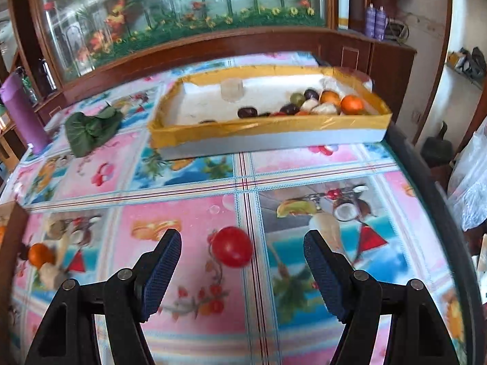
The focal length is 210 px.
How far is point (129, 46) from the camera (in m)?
0.948
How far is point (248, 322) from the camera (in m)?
0.126
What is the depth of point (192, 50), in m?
0.985
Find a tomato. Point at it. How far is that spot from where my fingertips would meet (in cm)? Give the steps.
Where the fingertips would meet: pixel (243, 234), depth ≈ 12.9 cm
Tomato: pixel (231, 247), depth ≈ 14.5 cm
Ahead = object depth − fingertip depth = 14.5 − 12.9 = 1.6 cm
Right of the fingertips ≈ -0.8 cm
Down from the fingertips ≈ 1.4 cm
Straight-line distance = √(ahead² + right² + down²) = √(1.6² + (-0.8)² + 1.4²) = 2.3 cm
